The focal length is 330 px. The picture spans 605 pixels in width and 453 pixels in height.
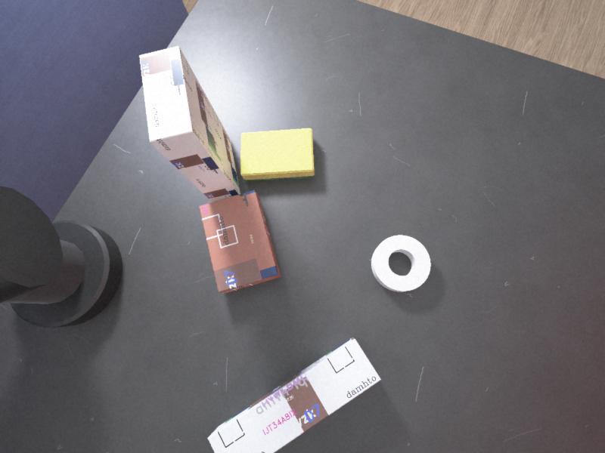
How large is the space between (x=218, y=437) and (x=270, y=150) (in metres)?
0.334

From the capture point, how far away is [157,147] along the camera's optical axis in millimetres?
296

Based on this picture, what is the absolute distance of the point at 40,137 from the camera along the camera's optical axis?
562mm

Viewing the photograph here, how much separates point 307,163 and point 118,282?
0.933 feet

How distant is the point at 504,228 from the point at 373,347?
219 millimetres

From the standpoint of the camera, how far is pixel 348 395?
0.348 metres

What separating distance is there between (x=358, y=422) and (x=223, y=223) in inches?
10.91

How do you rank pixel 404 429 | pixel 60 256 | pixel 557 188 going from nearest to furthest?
pixel 60 256
pixel 404 429
pixel 557 188

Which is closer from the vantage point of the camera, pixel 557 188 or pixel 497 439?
pixel 497 439

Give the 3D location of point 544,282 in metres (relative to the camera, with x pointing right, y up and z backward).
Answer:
(0.287, -0.067, -0.398)

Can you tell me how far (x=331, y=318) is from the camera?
40.4cm

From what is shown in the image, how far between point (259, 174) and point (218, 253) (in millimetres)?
113

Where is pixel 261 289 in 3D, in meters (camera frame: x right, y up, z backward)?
(-0.052, -0.079, -0.418)

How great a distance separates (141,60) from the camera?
306mm

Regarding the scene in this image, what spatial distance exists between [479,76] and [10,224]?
1.893 feet

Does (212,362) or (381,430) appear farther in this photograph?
(212,362)

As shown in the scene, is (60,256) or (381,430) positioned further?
(381,430)

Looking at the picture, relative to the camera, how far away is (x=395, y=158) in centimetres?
44.9

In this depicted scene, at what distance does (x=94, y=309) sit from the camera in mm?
403

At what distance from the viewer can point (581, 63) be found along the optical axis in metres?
1.366

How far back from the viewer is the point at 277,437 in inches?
13.51

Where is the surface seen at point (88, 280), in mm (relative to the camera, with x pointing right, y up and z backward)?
(-255, -65, -400)

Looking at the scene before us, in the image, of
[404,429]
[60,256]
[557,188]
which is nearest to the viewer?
[60,256]
